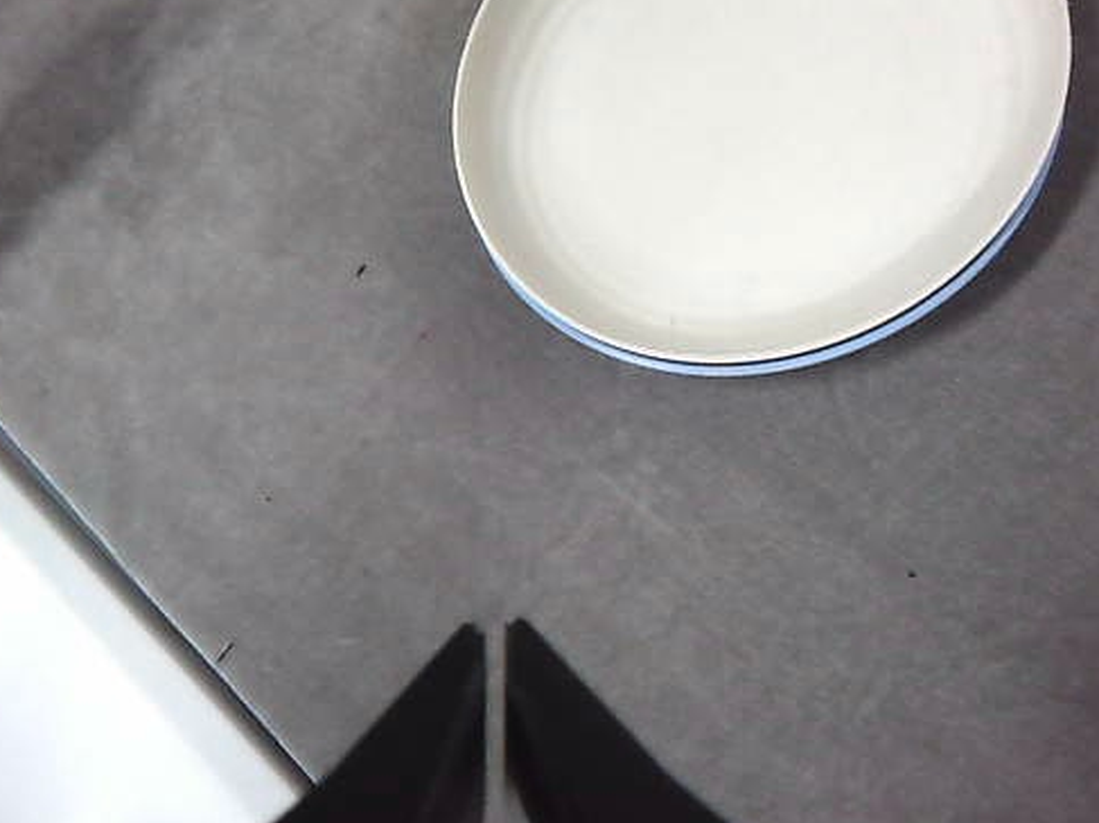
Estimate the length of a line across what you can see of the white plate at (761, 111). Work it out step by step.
Real size ≈ 19.9 cm
Opposite edges: (452, 125), (1061, 125)
Apparent size = 1061 - 452 = 609 px
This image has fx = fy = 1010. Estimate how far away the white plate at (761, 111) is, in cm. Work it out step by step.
Distance = focal length × real size / apparent size = 1010 × 19.9 / 609 = 33.0 cm
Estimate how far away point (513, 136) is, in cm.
39.0
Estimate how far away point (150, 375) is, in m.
0.430
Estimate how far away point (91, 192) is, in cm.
47.4
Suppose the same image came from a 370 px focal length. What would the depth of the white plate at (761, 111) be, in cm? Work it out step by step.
Distance = focal length × real size / apparent size = 370 × 19.9 / 609 = 12.1 cm
